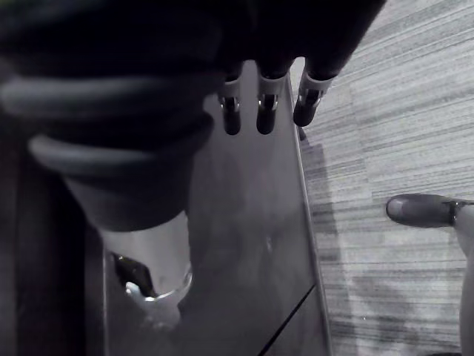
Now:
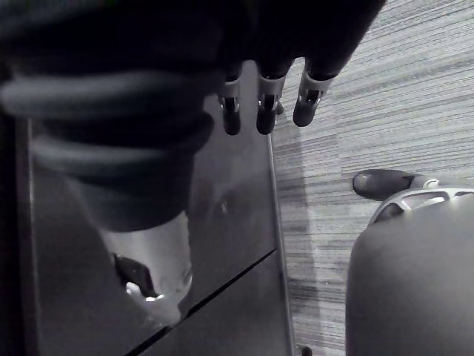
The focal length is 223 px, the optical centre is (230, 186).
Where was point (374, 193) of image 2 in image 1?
[411, 219]
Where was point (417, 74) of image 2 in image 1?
[446, 97]
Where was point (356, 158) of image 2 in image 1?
[388, 182]
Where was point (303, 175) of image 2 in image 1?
[330, 200]
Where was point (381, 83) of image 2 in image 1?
[408, 107]
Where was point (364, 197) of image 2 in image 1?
[399, 224]
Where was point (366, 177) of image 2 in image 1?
[402, 202]
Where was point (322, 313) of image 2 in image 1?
[360, 352]
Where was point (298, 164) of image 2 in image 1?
[324, 189]
